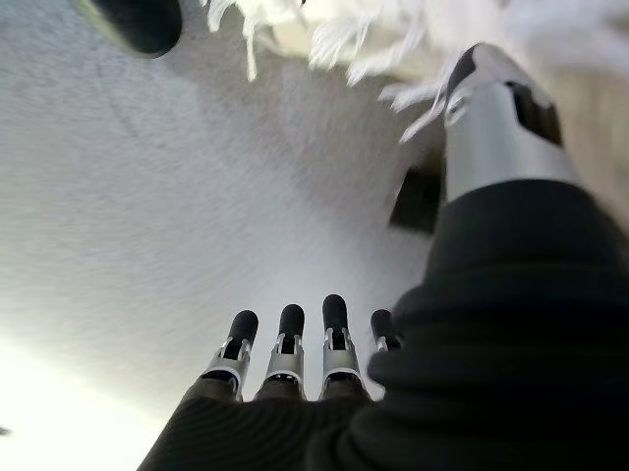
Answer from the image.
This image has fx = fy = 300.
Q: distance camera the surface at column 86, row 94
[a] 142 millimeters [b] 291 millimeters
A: b
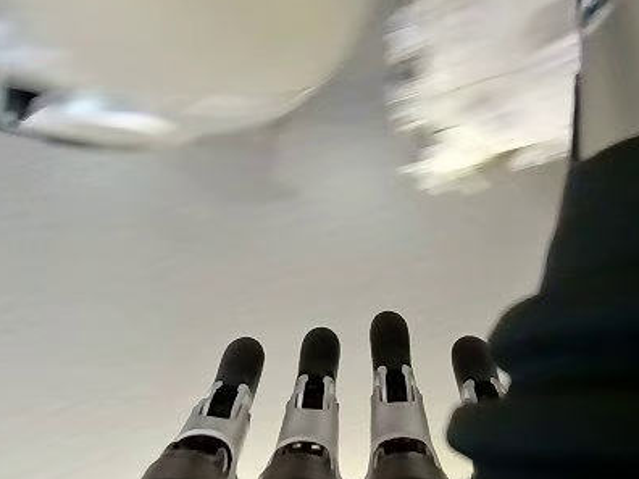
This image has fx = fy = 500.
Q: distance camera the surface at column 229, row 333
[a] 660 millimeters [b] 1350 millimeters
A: a
